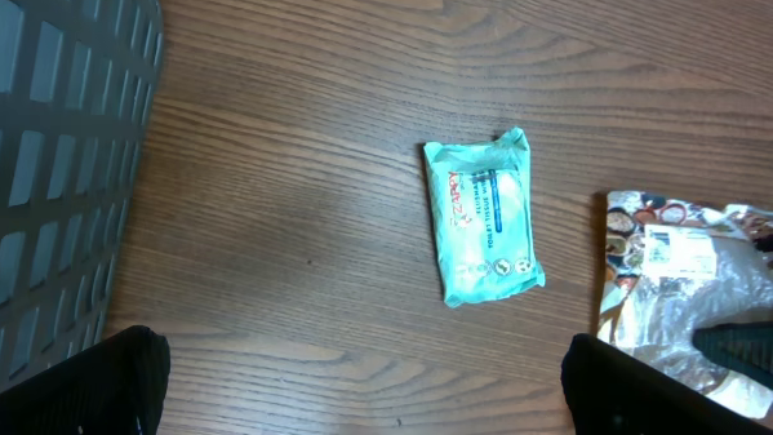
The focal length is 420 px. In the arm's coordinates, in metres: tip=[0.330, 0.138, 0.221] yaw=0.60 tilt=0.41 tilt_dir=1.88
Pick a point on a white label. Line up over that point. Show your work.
White label: pixel (679, 253)
Where the gripper would land: (325, 228)
Error right in the image ≈ 0.288 m
Error up in the image ≈ -0.021 m
Image right, in the arm's axes = (cos(yaw), sin(yaw)) = (cos(0.60), sin(0.60)) = (0.825, 0.565)
Image up, in the arm's axes = (-sin(yaw), cos(yaw)) = (-0.565, 0.825)
Move = error right × image right + error up × image up = 0.288 × (0.825, 0.565) + (-0.021) × (-0.565, 0.825) = (0.249, 0.145) m
New position = tip + move = (0.330, 0.138) + (0.249, 0.145) = (0.579, 0.283) m
Distance to move = √(0.249² + 0.145²) = 0.288 m
Already lined up (within 0.02 m)? 0.288 ≥ 0.02, so no
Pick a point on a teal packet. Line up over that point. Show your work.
Teal packet: pixel (479, 172)
Where the gripper would land: (325, 228)
Error right in the image ≈ 0.113 m
Error up in the image ≈ 0.044 m
Image right, in the arm's axes = (cos(yaw), sin(yaw)) = (cos(0.60), sin(0.60)) = (0.825, 0.565)
Image up, in the arm's axes = (-sin(yaw), cos(yaw)) = (-0.565, 0.825)
Move = error right × image right + error up × image up = 0.113 × (0.825, 0.565) + 0.044 × (-0.565, 0.825) = (0.068, 0.100) m
New position = tip + move = (0.330, 0.138) + (0.068, 0.100) = (0.398, 0.238) m
Distance to move = √(0.068² + 0.100²) = 0.121 m
Already lined up (within 0.02 m)? 0.121 ≥ 0.02, so no
